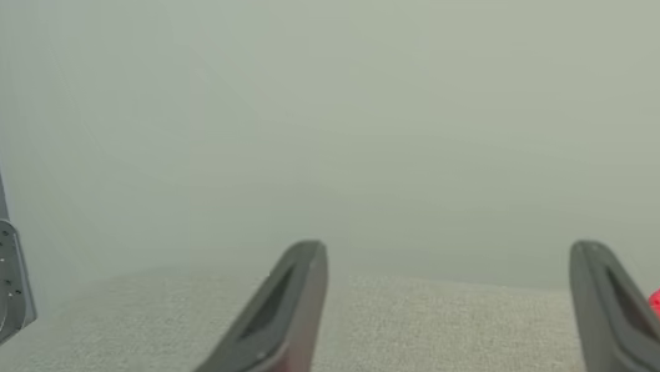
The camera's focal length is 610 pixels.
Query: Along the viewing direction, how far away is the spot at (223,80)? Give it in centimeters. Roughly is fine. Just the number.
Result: 80
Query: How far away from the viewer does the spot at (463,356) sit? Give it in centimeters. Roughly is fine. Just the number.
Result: 38
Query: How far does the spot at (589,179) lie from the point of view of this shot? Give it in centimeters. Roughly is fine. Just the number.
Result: 74
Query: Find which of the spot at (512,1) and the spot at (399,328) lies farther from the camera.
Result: spot at (512,1)
